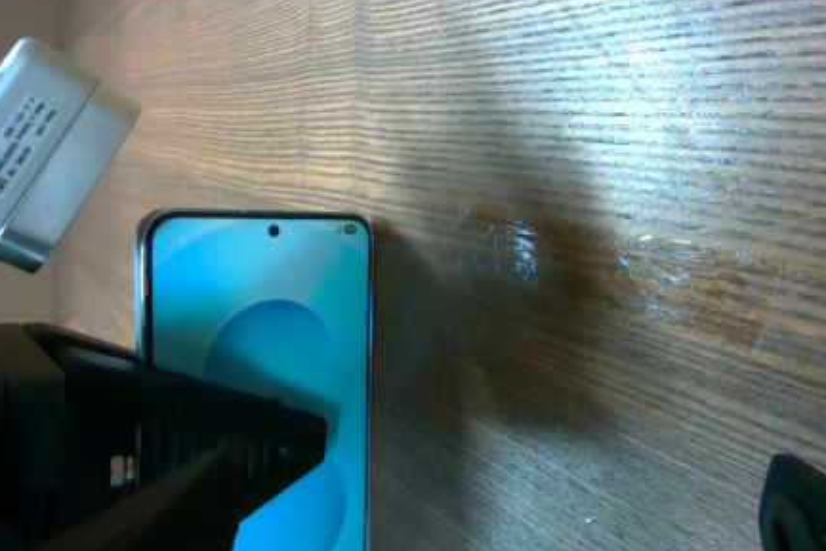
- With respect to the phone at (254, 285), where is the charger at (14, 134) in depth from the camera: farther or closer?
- closer
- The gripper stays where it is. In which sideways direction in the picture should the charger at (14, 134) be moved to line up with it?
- right
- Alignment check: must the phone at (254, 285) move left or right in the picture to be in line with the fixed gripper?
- right
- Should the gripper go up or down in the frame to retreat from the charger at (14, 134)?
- down
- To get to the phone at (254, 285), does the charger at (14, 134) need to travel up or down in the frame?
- down
